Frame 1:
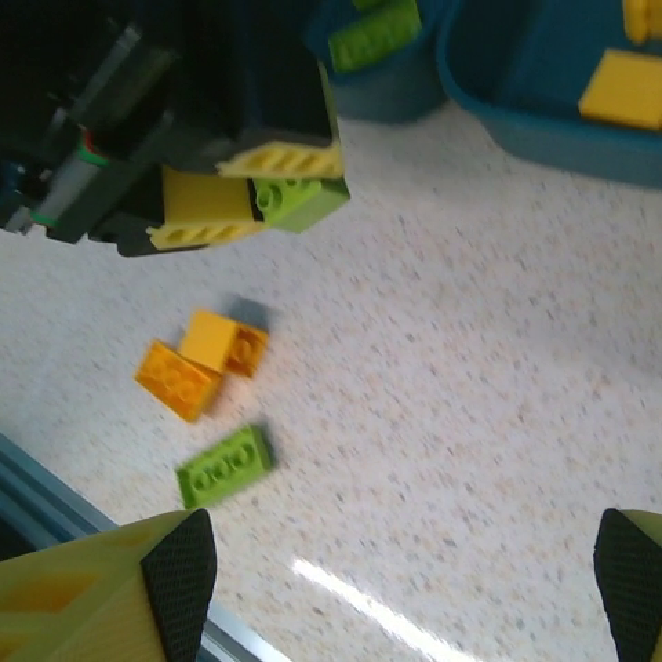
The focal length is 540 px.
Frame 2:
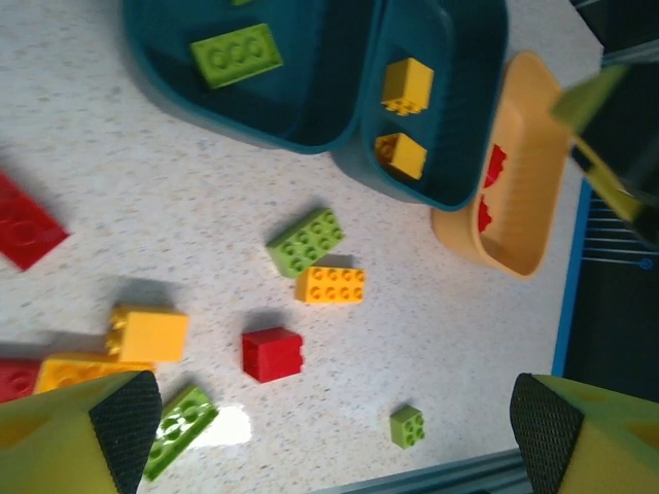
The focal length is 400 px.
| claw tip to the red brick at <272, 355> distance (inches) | 8.8 |
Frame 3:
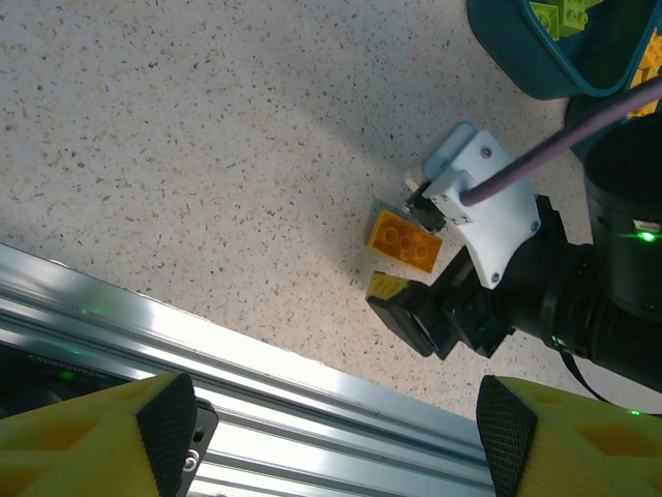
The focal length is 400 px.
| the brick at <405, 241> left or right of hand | right |
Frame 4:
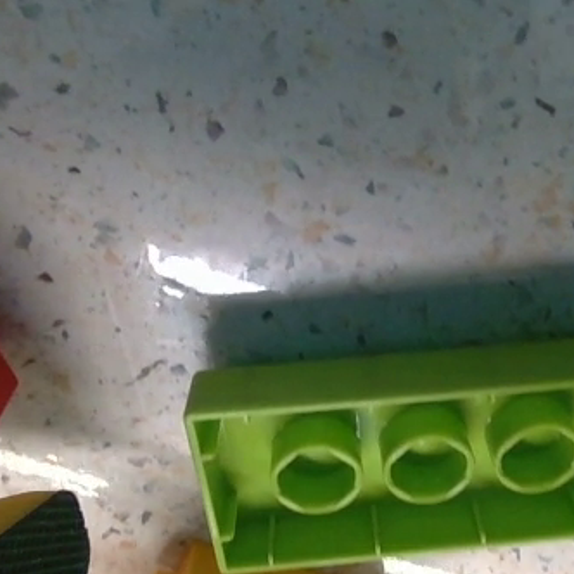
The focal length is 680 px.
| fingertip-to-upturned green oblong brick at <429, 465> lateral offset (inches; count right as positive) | 0.3 |
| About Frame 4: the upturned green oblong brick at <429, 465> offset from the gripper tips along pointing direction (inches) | 0.4 |
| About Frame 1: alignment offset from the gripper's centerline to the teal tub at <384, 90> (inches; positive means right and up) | -0.4, 2.5 |
